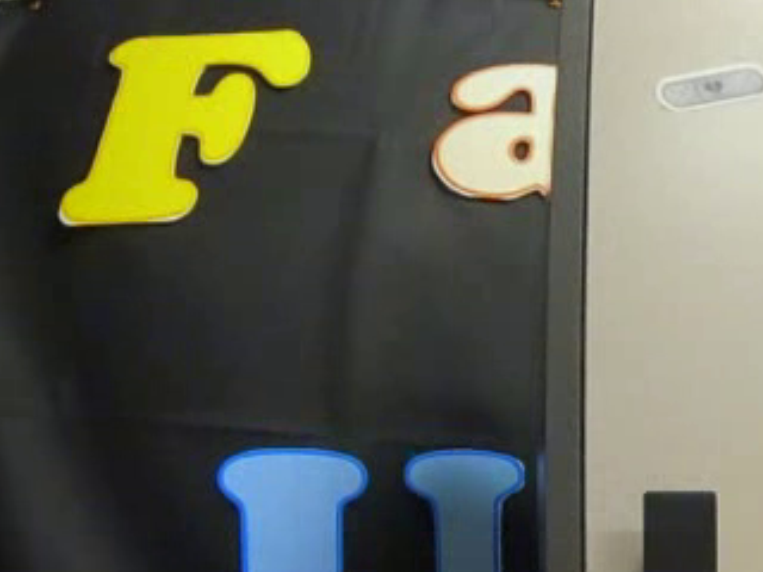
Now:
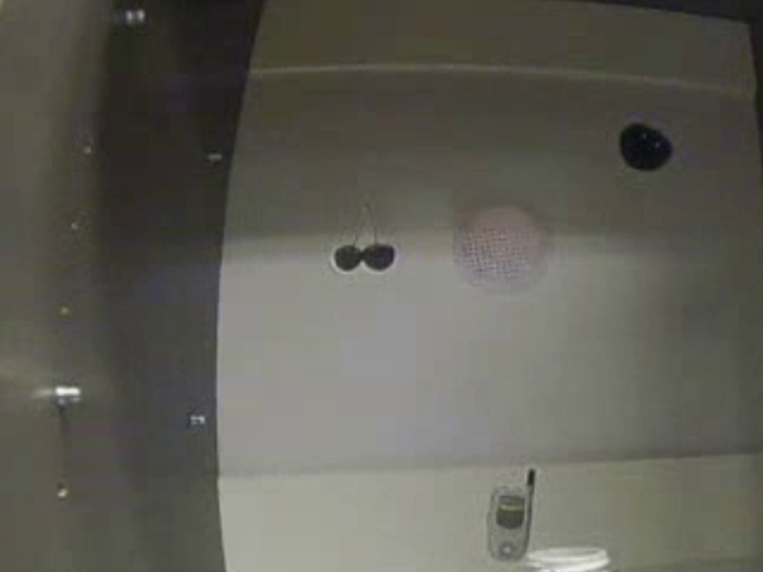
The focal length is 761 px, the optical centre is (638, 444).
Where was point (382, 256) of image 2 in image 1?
hidden
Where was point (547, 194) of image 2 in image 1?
out of view
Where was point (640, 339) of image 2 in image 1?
out of view
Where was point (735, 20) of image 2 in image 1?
out of view
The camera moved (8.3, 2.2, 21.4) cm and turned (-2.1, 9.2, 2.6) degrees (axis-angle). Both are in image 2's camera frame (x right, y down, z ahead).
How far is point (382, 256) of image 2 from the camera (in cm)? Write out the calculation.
Same point in image 1: hidden, so can't triangulate
Depth by eye ≈ 43.8 cm
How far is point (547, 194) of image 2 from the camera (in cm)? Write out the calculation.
Same point in image 1: out of view, so can't triangulate
Depth by eye ≈ 47.0 cm
